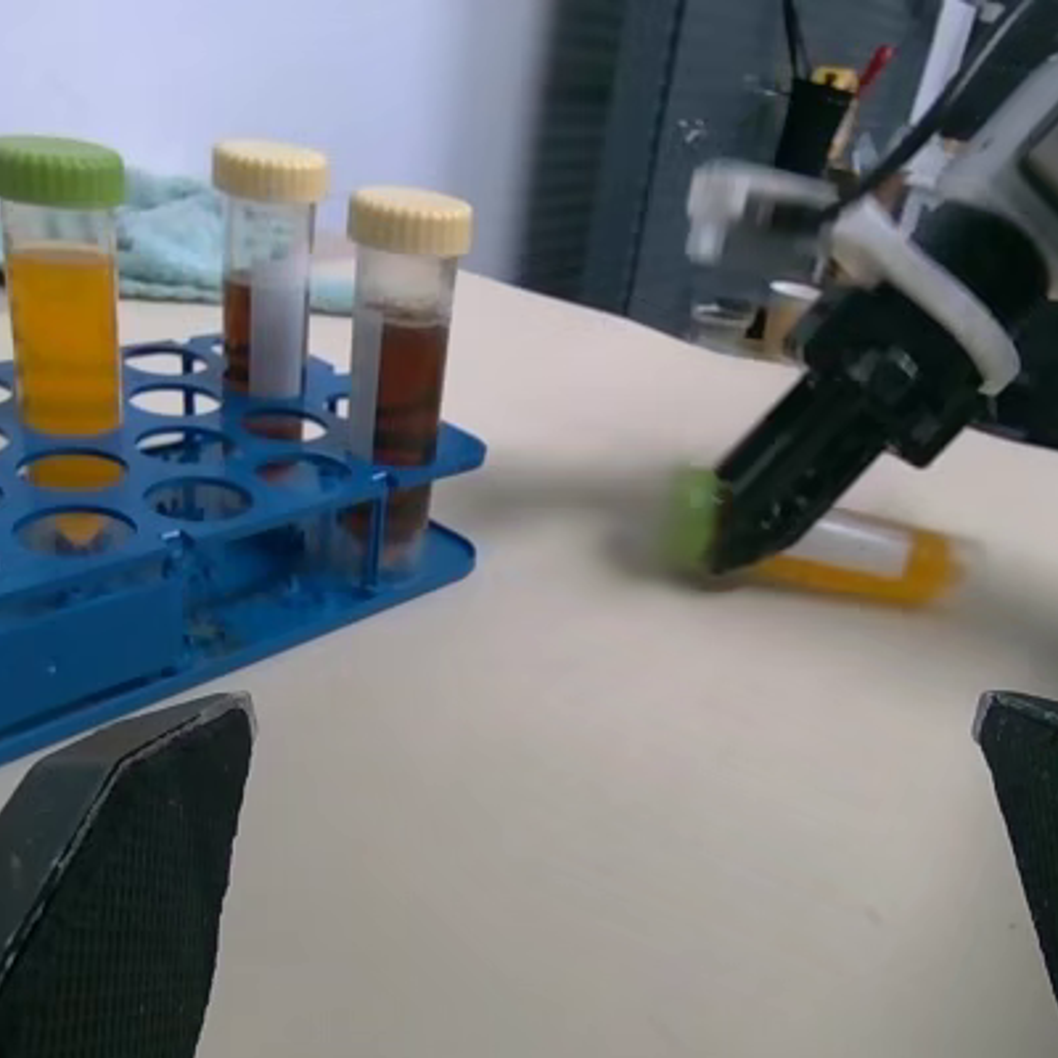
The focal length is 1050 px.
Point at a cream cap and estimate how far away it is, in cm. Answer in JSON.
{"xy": [419, 223], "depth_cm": 27.6}
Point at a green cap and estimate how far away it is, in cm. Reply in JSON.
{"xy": [30, 170], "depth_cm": 25.6}
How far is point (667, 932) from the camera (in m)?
0.224
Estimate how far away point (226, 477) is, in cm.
28.8
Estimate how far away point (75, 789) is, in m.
0.071
